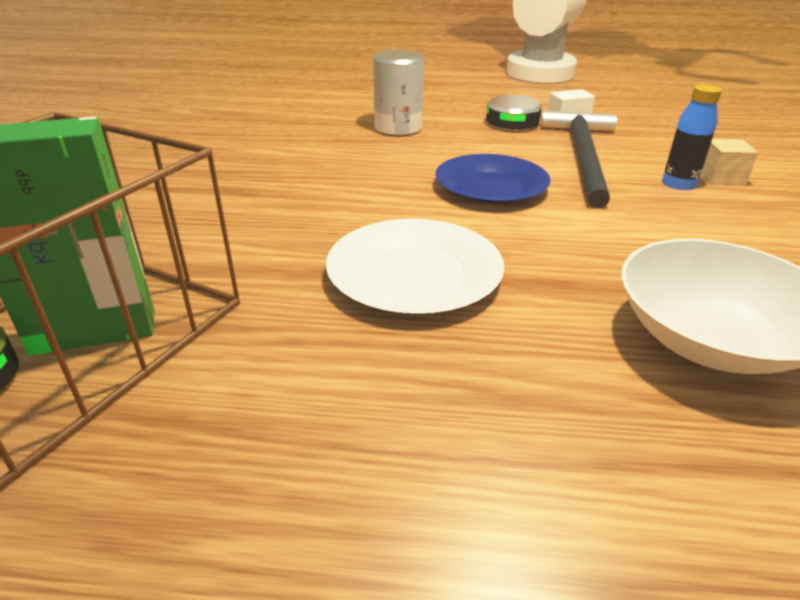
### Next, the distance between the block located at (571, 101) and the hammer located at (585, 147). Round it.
approx. 18 centimeters

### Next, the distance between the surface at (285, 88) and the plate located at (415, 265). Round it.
approx. 66 centimeters

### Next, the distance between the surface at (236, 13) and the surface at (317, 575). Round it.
approx. 175 centimeters

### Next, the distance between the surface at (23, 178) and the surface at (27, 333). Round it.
approx. 13 centimeters

